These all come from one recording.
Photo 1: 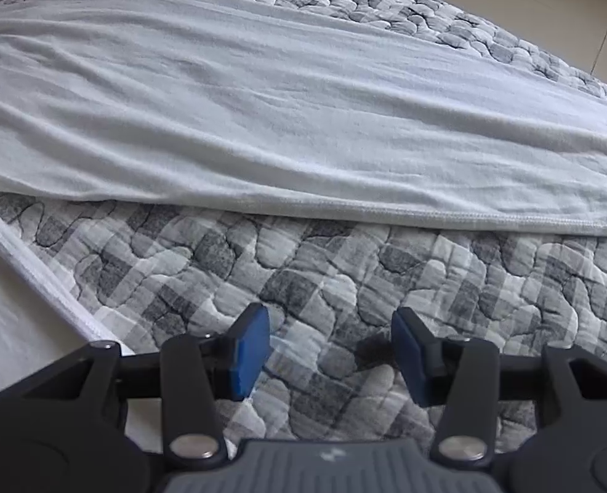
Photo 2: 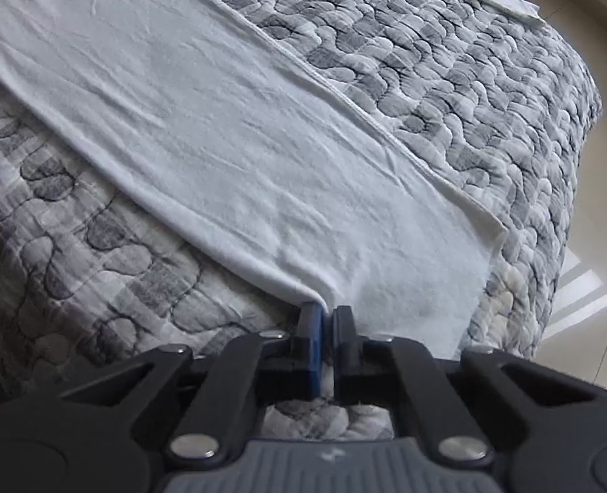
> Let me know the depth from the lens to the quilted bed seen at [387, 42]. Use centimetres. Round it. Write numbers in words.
twenty-seven centimetres
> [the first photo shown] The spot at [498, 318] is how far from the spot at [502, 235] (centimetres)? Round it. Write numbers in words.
four centimetres
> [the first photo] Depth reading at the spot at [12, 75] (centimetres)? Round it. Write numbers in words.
twenty-three centimetres
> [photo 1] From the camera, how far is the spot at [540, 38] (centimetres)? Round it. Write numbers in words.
ninety-seven centimetres
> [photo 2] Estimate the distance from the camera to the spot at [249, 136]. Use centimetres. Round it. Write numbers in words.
twenty centimetres
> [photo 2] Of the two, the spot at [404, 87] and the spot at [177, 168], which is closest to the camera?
the spot at [177, 168]
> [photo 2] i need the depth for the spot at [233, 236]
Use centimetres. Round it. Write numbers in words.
seventeen centimetres
